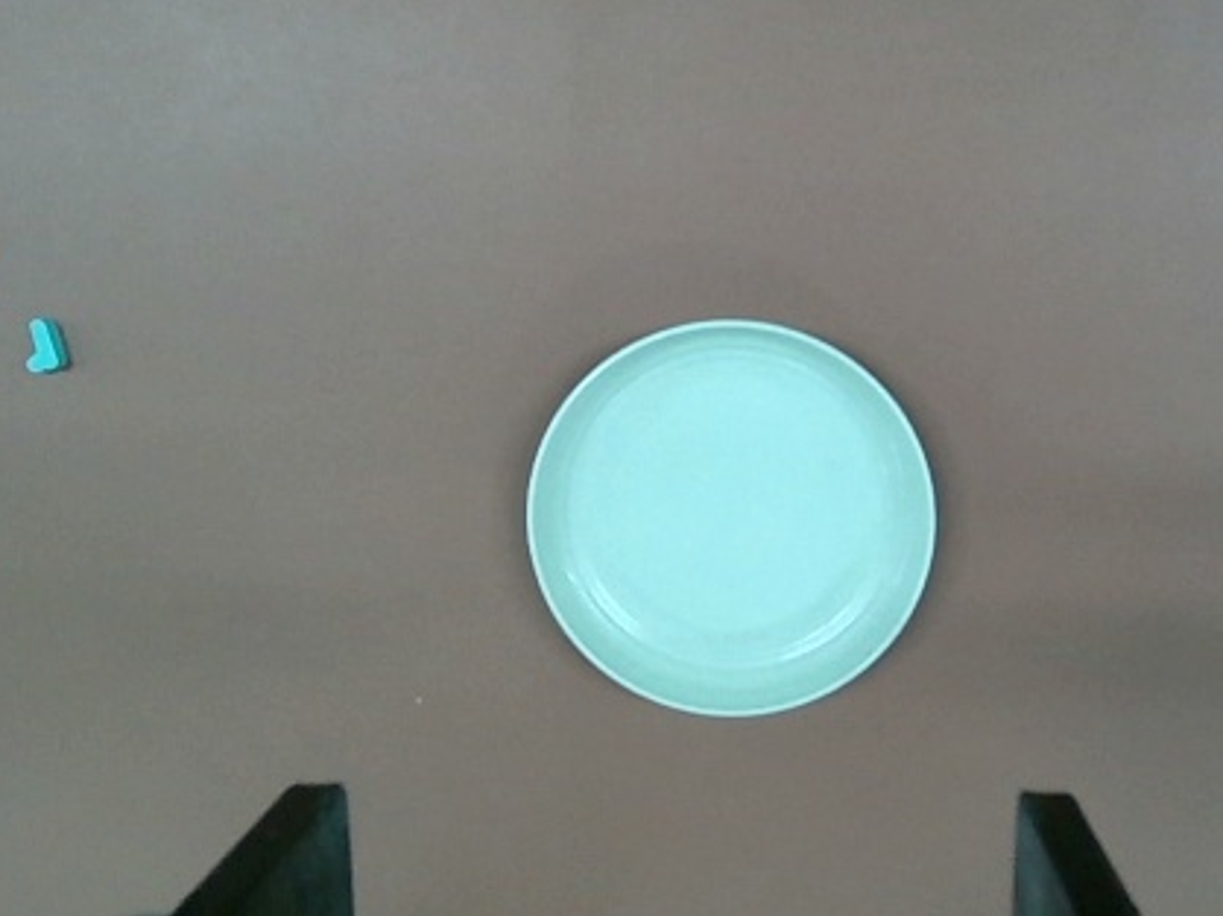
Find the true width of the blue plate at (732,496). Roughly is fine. roughly 20cm
